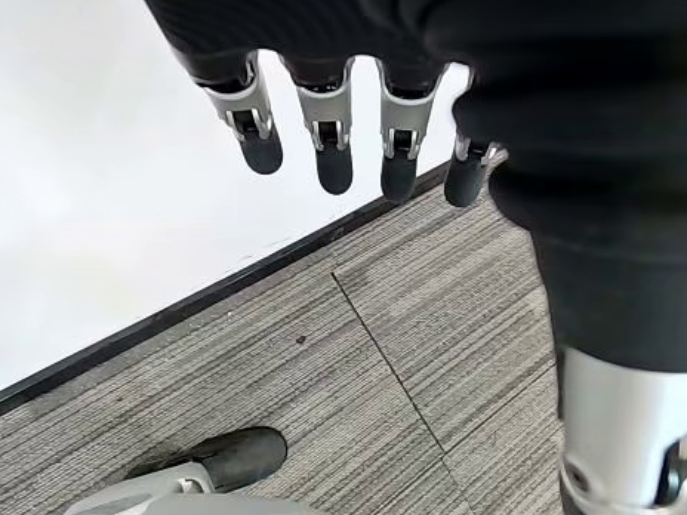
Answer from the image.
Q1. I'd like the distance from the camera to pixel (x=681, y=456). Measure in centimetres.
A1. Depth: 6.7 centimetres.

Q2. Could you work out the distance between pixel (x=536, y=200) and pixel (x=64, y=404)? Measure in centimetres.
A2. About 61.6 centimetres, straight-line.

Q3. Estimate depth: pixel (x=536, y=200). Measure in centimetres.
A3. It's roughly 6.5 centimetres from the lens.

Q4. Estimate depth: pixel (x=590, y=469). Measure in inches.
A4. Looks like 3.0 inches.

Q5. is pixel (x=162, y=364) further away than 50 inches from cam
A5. no

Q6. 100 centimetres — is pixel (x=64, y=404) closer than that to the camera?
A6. yes

